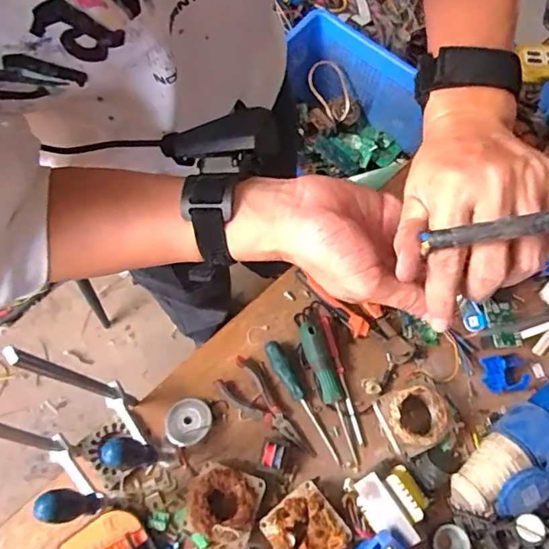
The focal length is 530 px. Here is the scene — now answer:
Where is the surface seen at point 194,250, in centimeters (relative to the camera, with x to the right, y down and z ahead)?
(-5.4, -1.6, 35.5)

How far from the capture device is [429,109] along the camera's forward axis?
0.348m

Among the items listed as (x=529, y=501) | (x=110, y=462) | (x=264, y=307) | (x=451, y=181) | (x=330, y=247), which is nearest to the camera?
(x=451, y=181)

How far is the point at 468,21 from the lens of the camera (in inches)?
12.98

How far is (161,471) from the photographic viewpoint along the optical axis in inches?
27.29

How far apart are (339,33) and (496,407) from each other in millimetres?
1071

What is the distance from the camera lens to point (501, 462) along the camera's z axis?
0.619 m

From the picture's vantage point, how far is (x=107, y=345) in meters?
1.456

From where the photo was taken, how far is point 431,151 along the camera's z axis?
31.7cm

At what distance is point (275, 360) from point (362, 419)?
13.9cm

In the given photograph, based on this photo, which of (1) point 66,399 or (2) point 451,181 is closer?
(2) point 451,181

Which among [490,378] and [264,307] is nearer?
[490,378]

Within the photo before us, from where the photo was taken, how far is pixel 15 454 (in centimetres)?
137.9

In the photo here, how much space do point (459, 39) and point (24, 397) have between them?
1420 millimetres

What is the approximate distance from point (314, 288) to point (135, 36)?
515 millimetres

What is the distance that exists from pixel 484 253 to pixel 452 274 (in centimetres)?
2.0

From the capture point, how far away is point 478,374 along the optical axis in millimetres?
726

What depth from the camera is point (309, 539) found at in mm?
614

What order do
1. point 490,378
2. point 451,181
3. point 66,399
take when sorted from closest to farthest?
point 451,181, point 490,378, point 66,399

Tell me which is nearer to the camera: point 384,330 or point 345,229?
point 345,229

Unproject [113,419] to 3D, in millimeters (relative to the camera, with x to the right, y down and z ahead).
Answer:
(-214, 192, 707)

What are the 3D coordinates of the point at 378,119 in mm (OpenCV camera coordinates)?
(300, -447, 1530)

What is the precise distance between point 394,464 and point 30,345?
3.805 ft
